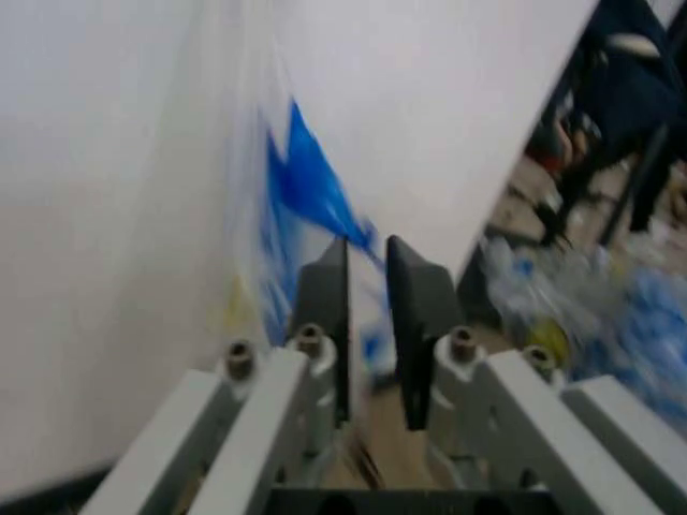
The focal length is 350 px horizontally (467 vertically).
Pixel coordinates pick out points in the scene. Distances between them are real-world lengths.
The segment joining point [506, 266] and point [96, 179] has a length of 105 cm.
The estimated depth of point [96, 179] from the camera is 29 cm.
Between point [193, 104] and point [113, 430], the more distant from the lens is point [113, 430].
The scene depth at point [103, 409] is 42 cm.
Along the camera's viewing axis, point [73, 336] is 35 cm out.
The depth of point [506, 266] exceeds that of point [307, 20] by 75 cm.
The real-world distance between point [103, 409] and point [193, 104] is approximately 31 cm.
